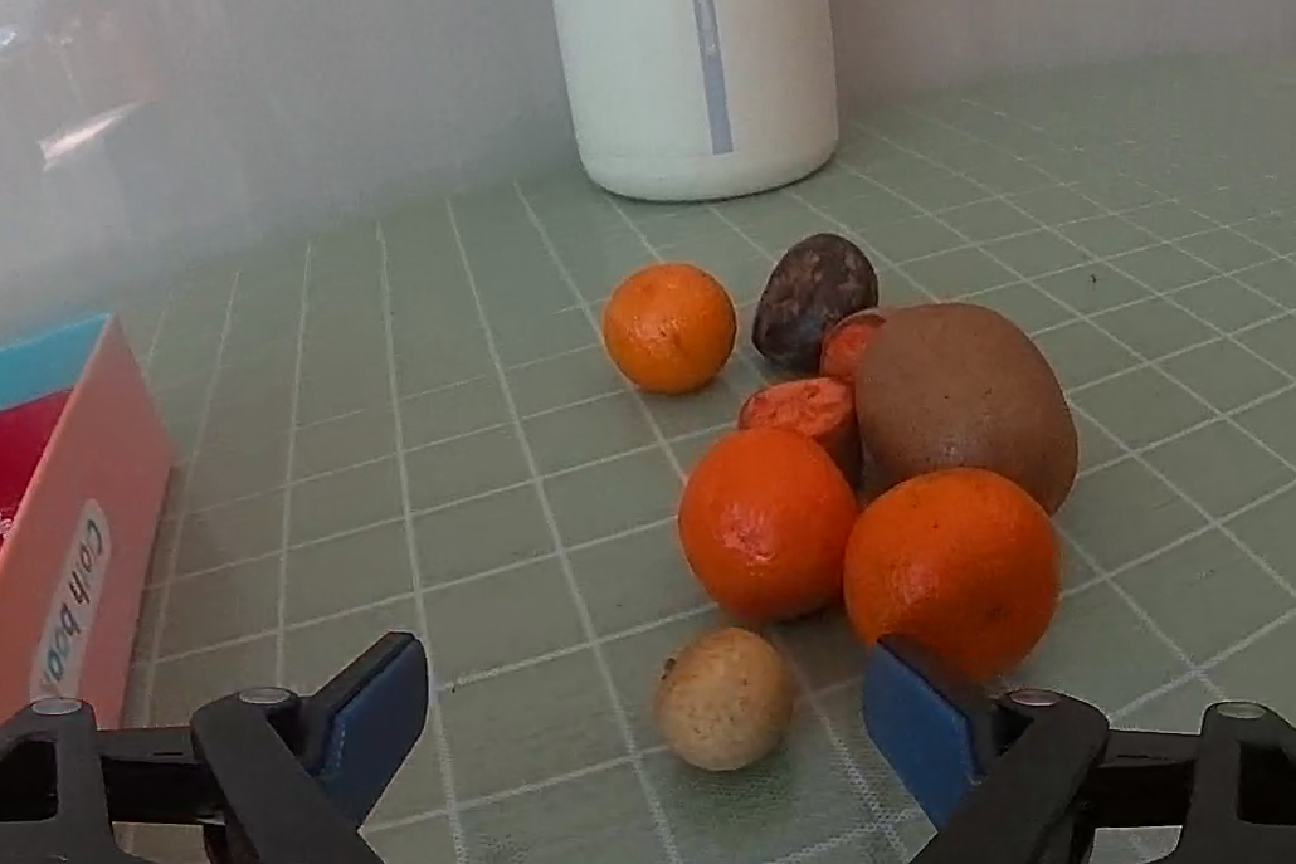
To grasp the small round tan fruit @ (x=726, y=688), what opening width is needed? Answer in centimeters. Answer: 2.5
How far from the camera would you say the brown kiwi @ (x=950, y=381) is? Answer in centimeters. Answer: 19.6
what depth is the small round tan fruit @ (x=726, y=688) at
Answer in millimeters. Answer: 159
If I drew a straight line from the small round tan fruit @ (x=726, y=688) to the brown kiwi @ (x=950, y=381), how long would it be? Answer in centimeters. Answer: 8.4
